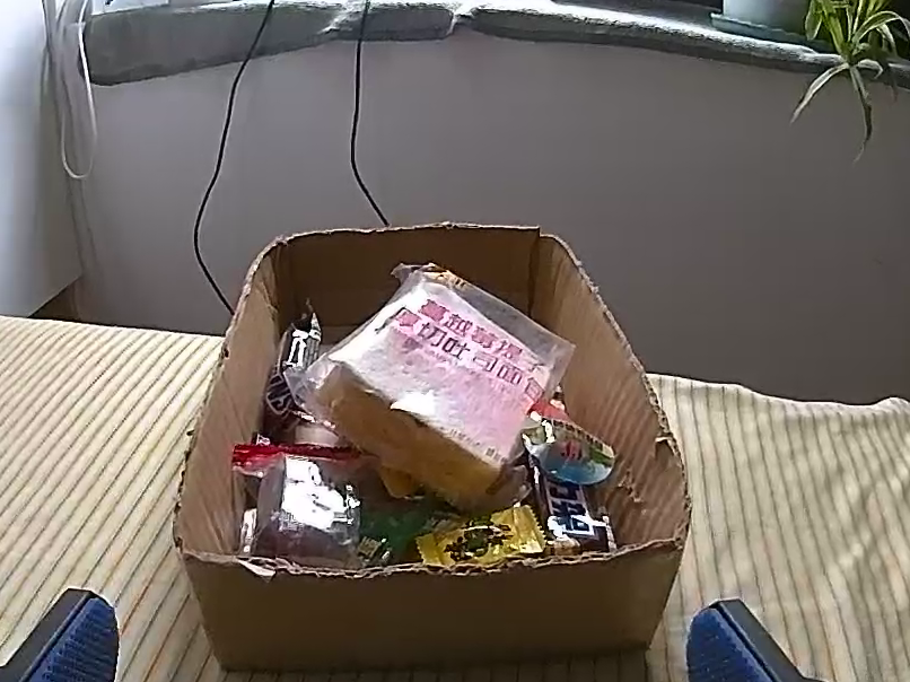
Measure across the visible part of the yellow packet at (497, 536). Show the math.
Physical span ~ 4.6 cm
Opposite edges: (421, 555), (540, 527)
Span in the image = sqrt((540 - 421)**2 + (555 - 527)**2) = 122 px
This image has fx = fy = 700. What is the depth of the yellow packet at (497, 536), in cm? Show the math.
Distance = focal length * physical span / span in the image = 700 * 4.6 / 122 = 26.4 cm
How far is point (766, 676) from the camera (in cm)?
8.2
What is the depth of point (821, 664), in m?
0.224
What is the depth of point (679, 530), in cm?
20.8
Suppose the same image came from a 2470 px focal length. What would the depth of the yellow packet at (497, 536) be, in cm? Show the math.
Distance = focal length * physical span / span in the image = 2470 * 4.6 / 122 = 93.1 cm
